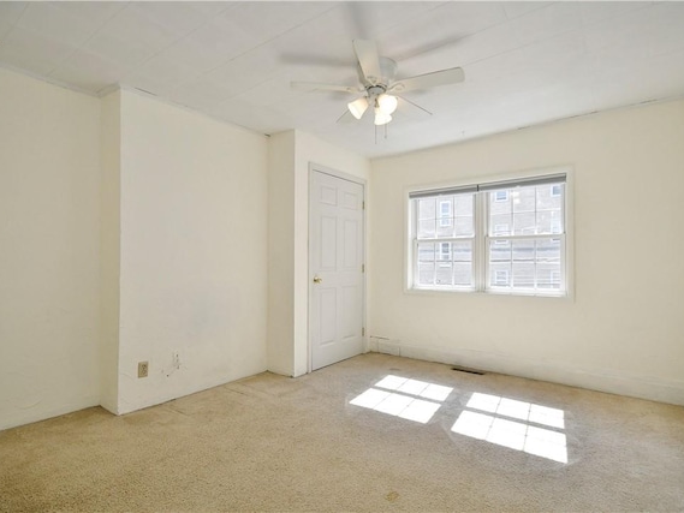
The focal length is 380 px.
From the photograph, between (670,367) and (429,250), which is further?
(429,250)

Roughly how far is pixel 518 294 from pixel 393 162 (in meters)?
2.12

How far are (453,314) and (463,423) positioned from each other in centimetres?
164

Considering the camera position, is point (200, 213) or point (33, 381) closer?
point (33, 381)

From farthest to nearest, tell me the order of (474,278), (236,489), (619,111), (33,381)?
(474,278), (619,111), (33,381), (236,489)

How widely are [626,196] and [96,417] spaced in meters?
4.59

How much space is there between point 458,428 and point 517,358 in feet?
4.91

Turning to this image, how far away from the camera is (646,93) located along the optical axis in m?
2.93

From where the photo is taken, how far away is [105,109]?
10.0 ft

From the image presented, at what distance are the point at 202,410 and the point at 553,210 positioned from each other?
3.63 metres

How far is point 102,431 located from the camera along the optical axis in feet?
8.52

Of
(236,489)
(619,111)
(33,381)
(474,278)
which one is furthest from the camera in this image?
(474,278)

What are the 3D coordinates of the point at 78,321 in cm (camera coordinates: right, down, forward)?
(-200, 49, 295)

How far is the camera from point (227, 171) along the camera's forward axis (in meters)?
3.70

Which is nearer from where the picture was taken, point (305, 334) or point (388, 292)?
point (305, 334)

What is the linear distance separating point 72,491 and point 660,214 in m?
4.40

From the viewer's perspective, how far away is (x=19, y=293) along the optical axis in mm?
2682

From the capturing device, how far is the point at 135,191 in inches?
118

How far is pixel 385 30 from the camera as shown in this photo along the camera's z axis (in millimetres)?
2169

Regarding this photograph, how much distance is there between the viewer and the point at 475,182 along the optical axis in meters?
4.04

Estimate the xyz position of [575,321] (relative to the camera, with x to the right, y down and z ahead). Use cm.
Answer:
(215, 60, 346)

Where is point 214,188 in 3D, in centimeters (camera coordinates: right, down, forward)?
(-119, -64, 359)

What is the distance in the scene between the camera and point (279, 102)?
3190 millimetres
